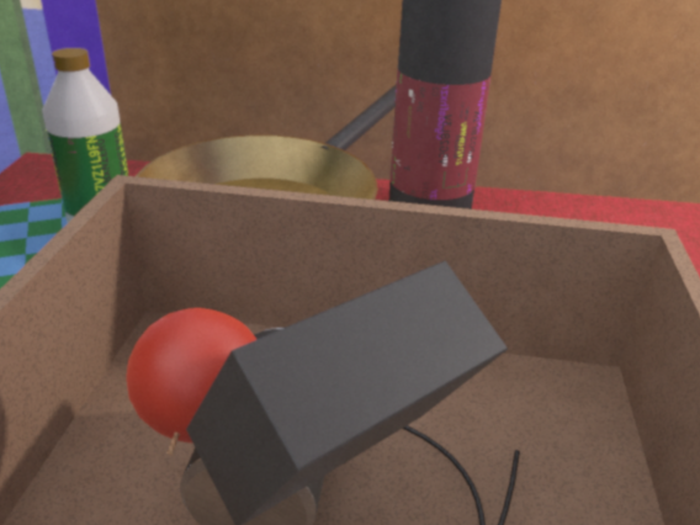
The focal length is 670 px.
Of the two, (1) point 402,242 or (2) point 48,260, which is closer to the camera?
(2) point 48,260

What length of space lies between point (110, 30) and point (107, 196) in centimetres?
63.0

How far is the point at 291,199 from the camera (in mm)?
478

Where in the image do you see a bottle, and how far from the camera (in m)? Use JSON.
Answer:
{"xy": [81, 131], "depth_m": 0.607}

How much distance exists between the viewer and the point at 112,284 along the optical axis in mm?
490

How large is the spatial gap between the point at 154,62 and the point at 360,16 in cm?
32.1

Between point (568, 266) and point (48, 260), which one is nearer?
point (48, 260)

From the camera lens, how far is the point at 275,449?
0.783 feet

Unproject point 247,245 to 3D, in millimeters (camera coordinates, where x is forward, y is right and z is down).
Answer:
(505, -77, -13)

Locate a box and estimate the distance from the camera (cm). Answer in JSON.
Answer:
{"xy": [337, 386], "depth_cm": 25.1}

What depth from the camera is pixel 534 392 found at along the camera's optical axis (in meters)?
0.49

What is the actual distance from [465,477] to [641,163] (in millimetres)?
760

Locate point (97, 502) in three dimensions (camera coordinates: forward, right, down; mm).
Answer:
(401, -148, 141)

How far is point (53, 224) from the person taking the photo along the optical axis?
67.2 cm

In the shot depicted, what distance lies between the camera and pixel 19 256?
0.62 metres

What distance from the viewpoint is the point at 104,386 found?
0.48m

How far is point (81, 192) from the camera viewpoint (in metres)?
0.64

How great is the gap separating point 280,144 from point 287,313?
28.8 cm
